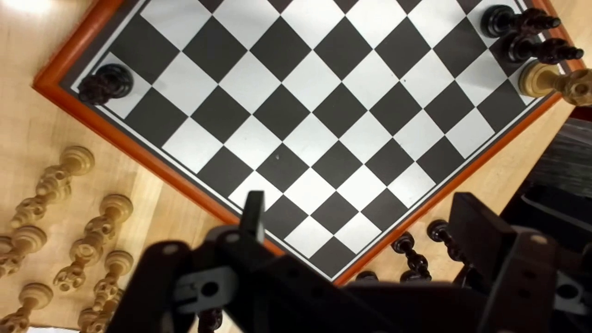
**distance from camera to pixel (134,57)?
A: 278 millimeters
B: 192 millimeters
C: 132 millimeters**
A

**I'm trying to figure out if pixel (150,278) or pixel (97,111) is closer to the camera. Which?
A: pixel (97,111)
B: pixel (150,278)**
B

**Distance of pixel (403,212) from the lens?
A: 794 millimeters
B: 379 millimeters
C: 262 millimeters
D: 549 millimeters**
B

